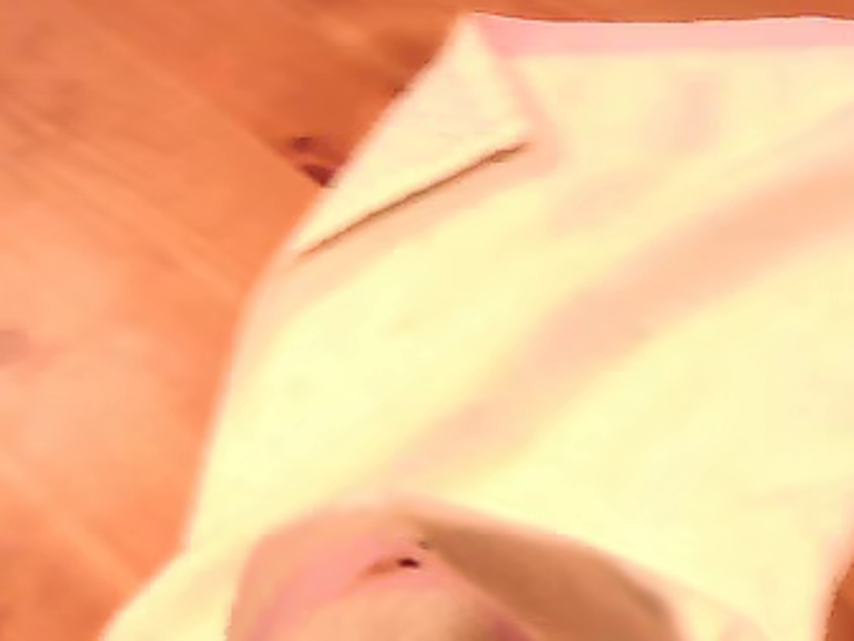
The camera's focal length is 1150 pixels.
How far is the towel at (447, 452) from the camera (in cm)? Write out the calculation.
Real size ≈ 19.9 cm
Edge pixels: (229, 372), (830, 594)
Apparent size = √((830 − 229)² + (594 − 372)²) = 641 px
Depth = focal length × real size / apparent size = 1150 × 19.9 / 641 = 35.7 cm
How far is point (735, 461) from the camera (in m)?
0.341
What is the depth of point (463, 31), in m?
0.400
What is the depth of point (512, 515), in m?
0.349
